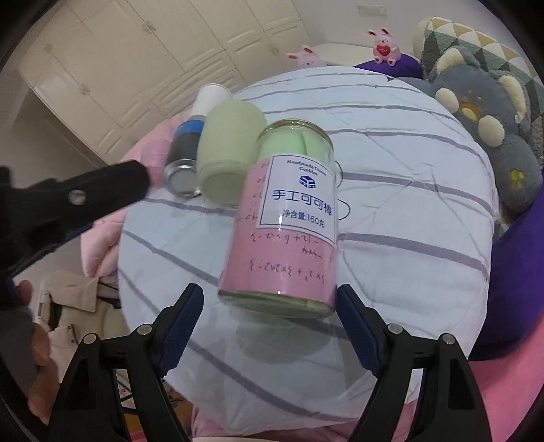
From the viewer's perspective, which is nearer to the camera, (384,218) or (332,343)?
(332,343)

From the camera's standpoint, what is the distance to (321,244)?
10.2 cm

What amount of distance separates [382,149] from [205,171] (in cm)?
16.8

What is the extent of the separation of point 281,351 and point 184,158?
0.21 m

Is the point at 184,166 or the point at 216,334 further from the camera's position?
the point at 184,166

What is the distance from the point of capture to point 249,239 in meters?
0.10

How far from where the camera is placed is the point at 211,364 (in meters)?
0.14

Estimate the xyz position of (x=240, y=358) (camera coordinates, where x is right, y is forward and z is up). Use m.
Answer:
(-0.020, 0.130, -0.090)

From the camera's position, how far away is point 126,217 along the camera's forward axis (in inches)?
13.32

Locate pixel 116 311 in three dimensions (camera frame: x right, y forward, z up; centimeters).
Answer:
(-61.6, 64.5, -31.7)

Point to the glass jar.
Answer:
(285, 217)

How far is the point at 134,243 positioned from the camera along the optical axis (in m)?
0.28

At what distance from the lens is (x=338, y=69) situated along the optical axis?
11.52 inches

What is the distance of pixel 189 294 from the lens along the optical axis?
9.9 centimetres

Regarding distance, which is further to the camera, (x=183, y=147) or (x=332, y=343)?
(x=183, y=147)

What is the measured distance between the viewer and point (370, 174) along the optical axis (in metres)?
0.16

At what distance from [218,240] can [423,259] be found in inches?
6.97

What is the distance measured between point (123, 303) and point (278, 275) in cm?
24.8
